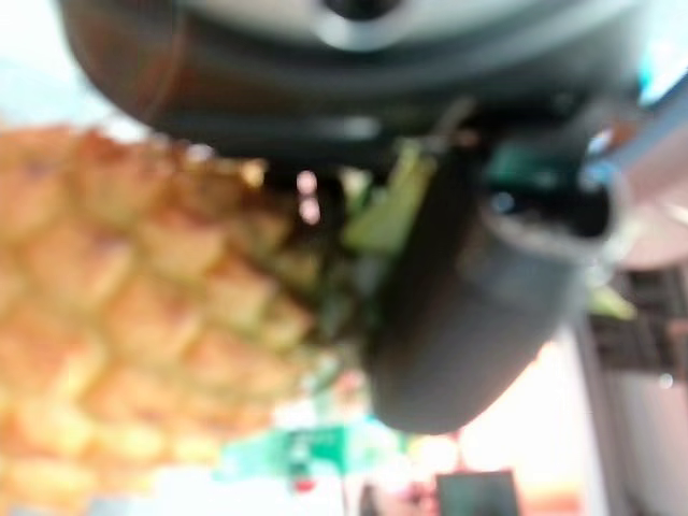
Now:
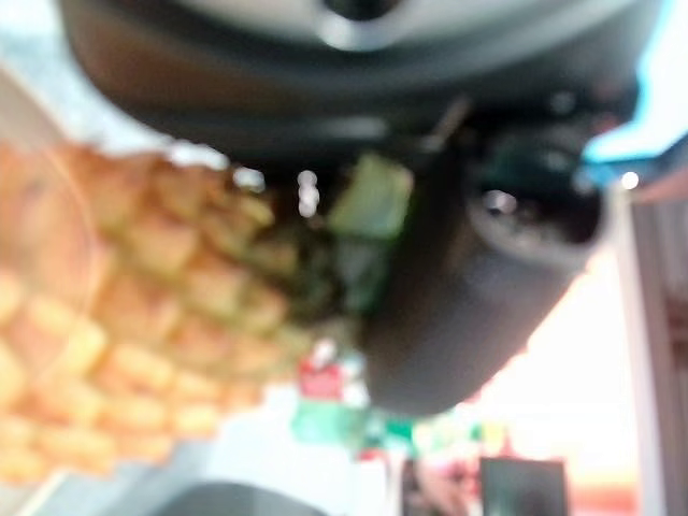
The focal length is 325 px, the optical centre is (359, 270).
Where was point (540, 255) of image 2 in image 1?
moved
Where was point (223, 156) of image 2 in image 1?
on the gripper
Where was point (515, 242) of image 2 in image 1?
moved
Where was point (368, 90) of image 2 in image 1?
on the gripper
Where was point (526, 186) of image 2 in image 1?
on the gripper
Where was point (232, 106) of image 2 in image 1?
on the gripper
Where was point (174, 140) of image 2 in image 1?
on the gripper
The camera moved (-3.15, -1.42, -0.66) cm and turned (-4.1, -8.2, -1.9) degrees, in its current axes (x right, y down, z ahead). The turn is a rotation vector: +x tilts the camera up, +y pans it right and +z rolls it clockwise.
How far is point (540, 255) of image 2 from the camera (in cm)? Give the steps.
In image 1: it moved, so can't triangulate
Depth by eye ≈ 6.9 cm
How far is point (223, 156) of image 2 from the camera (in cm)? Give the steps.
In image 1: it moves with the camera, so can't triangulate
Depth by eye ≈ 7.1 cm
